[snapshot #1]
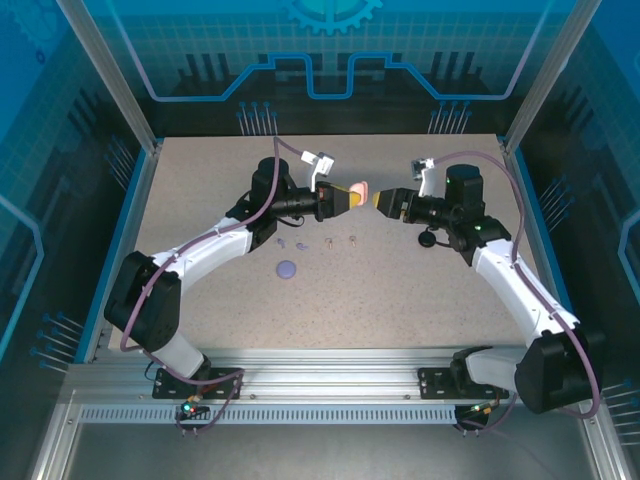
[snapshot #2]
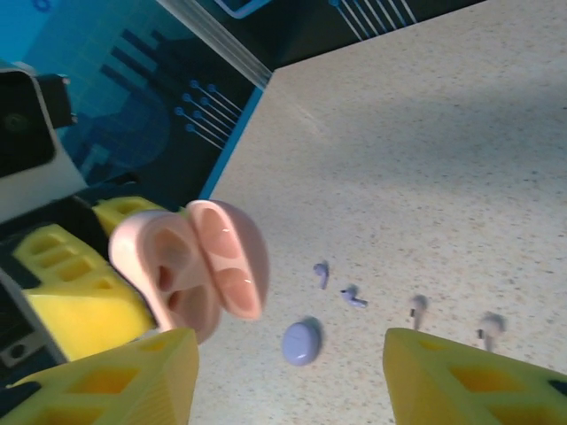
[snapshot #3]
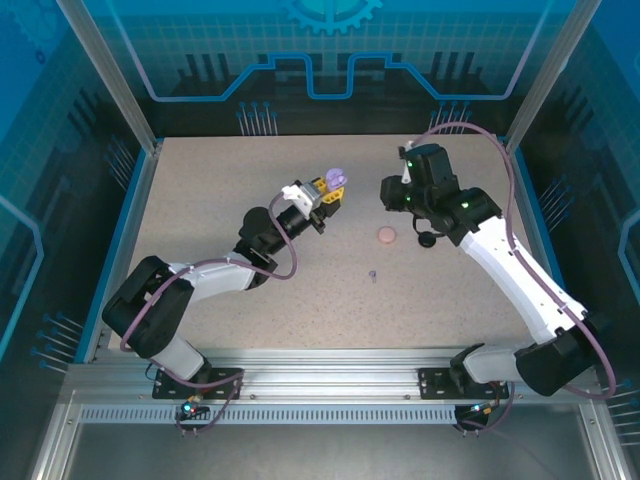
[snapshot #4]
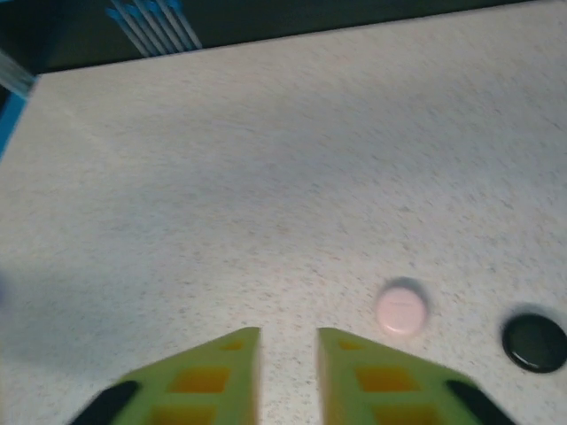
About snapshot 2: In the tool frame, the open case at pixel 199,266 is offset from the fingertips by 3 centimeters to the left, 0 centimeters up and 3 centimeters forward.
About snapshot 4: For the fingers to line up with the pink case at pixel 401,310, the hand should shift 11 centimeters to the right.
